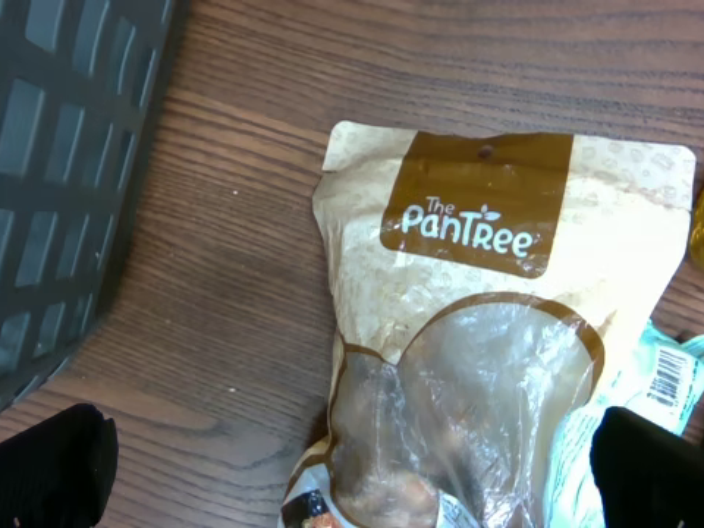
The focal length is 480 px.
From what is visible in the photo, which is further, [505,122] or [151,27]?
[505,122]

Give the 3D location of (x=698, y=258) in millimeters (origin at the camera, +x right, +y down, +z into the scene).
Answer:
(169, -2, 235)

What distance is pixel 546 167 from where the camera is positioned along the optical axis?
0.199 meters

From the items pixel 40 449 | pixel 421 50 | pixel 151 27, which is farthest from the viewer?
pixel 421 50

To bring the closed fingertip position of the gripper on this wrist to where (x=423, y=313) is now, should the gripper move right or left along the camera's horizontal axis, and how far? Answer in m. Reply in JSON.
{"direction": "right", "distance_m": 0.034}

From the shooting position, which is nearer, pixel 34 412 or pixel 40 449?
pixel 40 449

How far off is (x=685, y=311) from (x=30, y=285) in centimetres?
29.0

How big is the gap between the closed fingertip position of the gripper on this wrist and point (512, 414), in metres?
0.116

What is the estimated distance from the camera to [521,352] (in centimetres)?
19.1

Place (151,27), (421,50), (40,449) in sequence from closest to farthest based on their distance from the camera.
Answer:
(40,449) → (151,27) → (421,50)

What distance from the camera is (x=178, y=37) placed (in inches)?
9.29

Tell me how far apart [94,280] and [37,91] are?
0.315 feet

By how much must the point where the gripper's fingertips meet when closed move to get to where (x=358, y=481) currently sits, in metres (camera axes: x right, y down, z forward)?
(0.006, 0.062, 0.115)

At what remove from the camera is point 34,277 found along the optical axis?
0.511 ft

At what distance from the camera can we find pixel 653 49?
0.238m

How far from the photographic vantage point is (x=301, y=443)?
0.256 meters

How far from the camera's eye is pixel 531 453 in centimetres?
18.7

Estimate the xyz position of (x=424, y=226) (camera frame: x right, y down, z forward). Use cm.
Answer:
(3.1, -1.6, 20.6)

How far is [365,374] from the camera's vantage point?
0.203m

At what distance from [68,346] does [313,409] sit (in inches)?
4.82

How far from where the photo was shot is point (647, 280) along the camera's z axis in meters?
0.184

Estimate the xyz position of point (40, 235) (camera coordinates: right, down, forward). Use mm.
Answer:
(-102, -9, 151)

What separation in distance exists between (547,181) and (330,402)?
0.135 metres

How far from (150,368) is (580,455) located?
0.222 meters

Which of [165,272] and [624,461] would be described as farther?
[165,272]

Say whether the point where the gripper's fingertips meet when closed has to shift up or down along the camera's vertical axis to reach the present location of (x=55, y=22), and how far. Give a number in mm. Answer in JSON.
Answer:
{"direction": "up", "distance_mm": 101}

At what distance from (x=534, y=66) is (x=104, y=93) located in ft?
0.649
